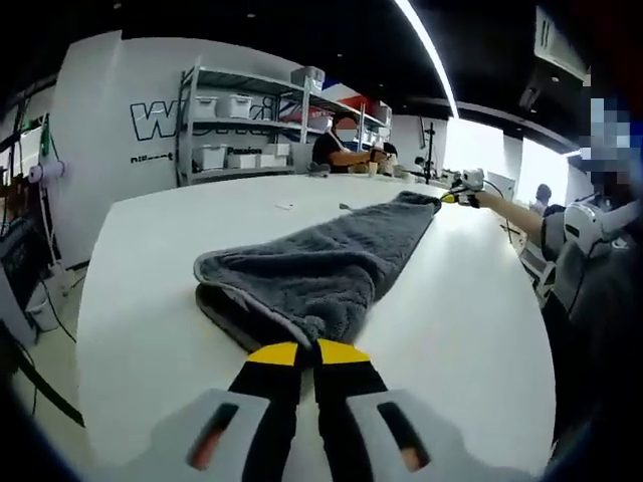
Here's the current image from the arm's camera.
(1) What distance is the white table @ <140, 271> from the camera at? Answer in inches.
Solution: Roughly 8.3 inches.
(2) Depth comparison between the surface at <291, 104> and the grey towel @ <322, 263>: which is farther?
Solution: It's the surface at <291, 104>.
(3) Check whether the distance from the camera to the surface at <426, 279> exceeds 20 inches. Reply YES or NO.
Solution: NO
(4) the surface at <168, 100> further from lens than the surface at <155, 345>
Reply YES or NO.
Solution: YES
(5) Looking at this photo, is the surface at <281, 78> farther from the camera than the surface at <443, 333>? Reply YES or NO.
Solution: YES
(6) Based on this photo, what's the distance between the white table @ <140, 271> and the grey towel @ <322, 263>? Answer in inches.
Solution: Around 9.6 inches.
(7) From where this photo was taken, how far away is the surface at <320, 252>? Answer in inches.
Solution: Maybe 8.9 inches.
